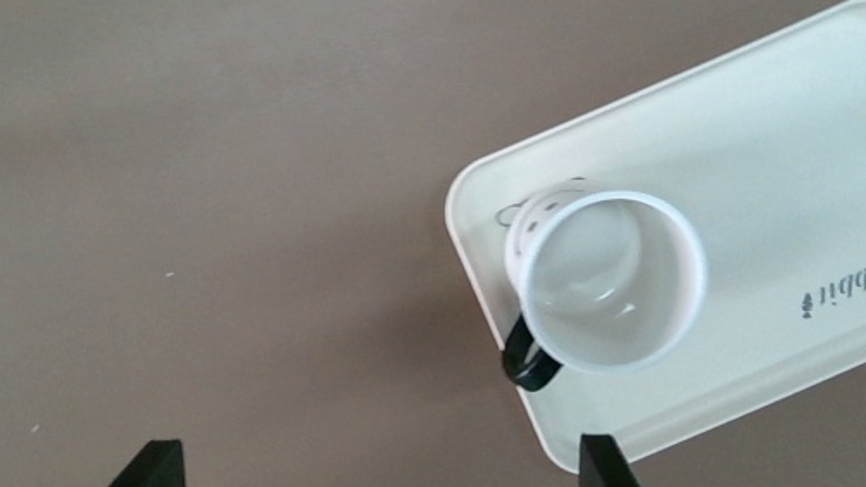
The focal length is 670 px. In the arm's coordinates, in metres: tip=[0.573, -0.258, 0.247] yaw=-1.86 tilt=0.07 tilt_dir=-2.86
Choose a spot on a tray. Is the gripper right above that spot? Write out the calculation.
Tray: at (799, 147)
Where the gripper would land: (395, 239)
Gap right in the image ≈ 0.254 m
Gap up in the image ≈ 0.052 m
Image right, in the arm's axes = (cos(yaw), sin(yaw)) = (cos(-1.86), sin(-1.86)) = (-0.285, -0.958)
Image up, in the arm's axes = (-sin(yaw), cos(yaw)) = (0.958, -0.285)
Move = gap right * image right + gap up * image up = 0.254 * (-0.285, -0.958) + 0.052 * (0.958, -0.285) = (-0.023, -0.258) m
Goal = tip + move = (0.573, -0.258) + (-0.023, -0.258) = (0.550, -0.516) m
Distance to move = sqrt((-0.023)^2 + (-0.258)^2) = 0.259 m
Lined up (within 0.02 m)? 0.259 >= 0.02, so no
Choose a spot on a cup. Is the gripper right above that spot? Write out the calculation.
Cup: at (604, 261)
Where the gripper would land: (395, 239)
Gap right in the image ≈ 0.129 m
Gap up in the image ≈ -0.016 m
Image right, in the arm's axes = (cos(yaw), sin(yaw)) = (cos(-1.86), sin(-1.86)) = (-0.285, -0.958)
Image up, in the arm's axes = (-sin(yaw), cos(yaw)) = (0.958, -0.285)
Move = gap right * image right + gap up * image up = 0.129 * (-0.285, -0.958) + (-0.016) * (0.958, -0.285) = (-0.052, -0.119) m
Goal = tip + move = (0.573, -0.258) + (-0.052, -0.119) = (0.521, -0.377) m
Distance to move = sqrt((-0.052)^2 + (-0.119)^2) = 0.130 m
Lined up (within 0.02 m)? 0.130 >= 0.02, so no
